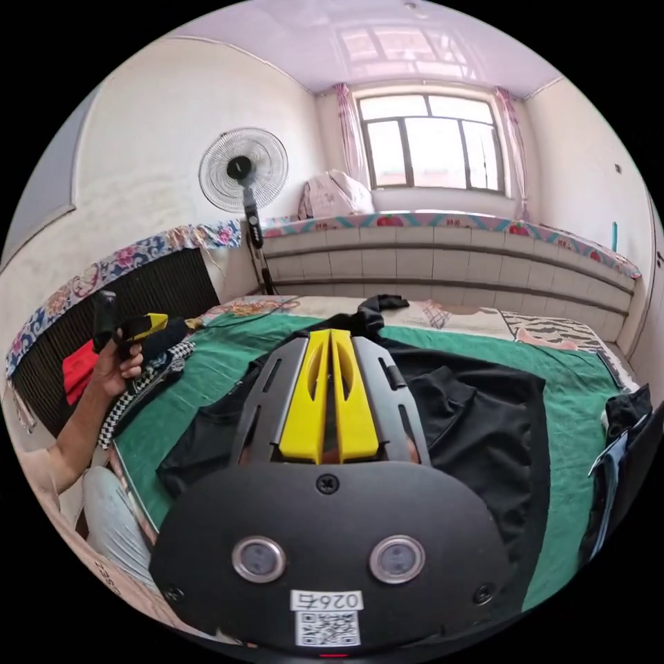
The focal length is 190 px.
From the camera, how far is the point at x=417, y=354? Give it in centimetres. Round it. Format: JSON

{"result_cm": 55}

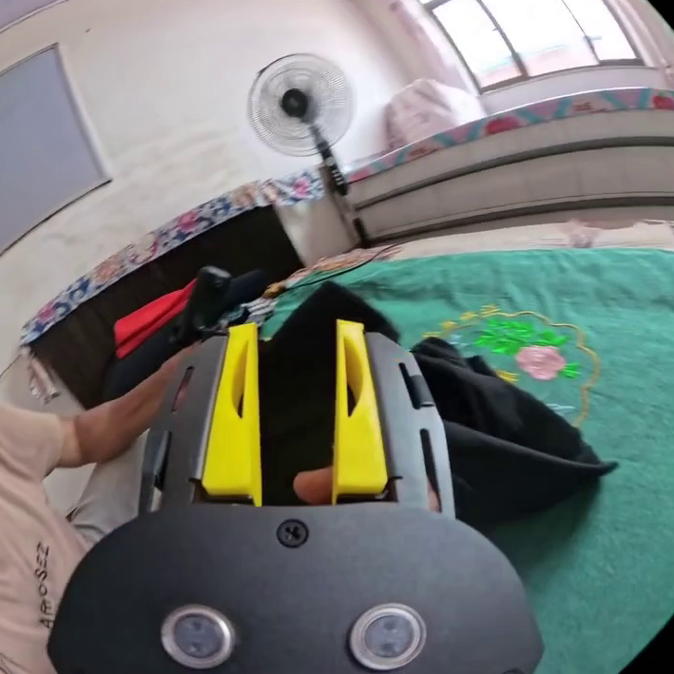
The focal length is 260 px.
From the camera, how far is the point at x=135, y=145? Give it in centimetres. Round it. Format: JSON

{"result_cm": 107}

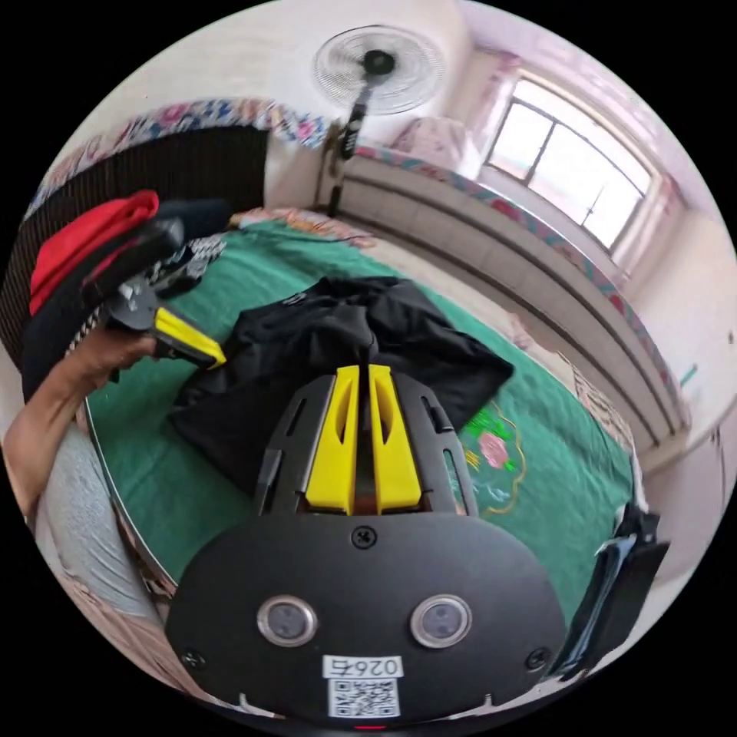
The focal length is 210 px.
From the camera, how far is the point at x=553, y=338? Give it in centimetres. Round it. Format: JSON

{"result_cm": 121}

